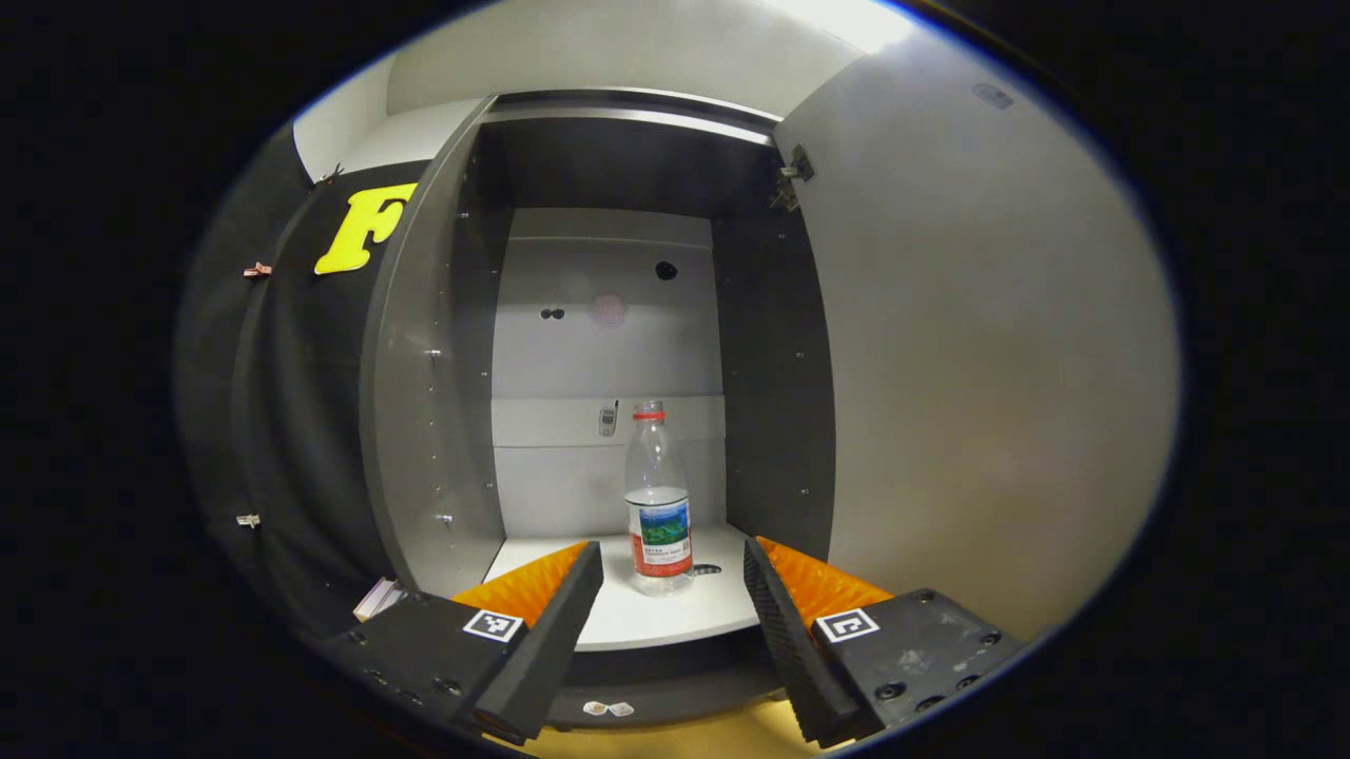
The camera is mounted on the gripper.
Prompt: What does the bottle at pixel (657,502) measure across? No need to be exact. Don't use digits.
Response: six centimetres

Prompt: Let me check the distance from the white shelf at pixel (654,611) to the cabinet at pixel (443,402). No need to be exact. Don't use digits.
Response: thirty centimetres

